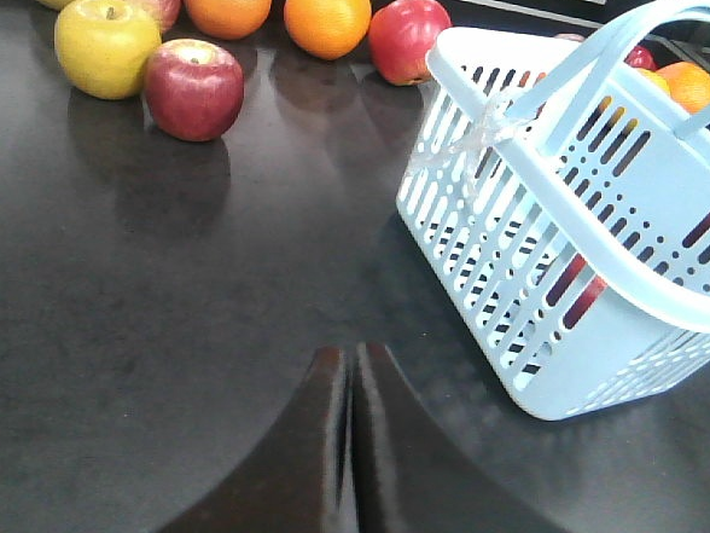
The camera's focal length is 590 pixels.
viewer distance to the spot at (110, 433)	0.315 m
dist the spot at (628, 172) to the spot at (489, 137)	0.203 m
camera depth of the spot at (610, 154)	0.653 m
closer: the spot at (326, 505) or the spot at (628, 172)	the spot at (326, 505)
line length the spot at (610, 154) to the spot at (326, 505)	0.668 m
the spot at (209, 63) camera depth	0.469 m
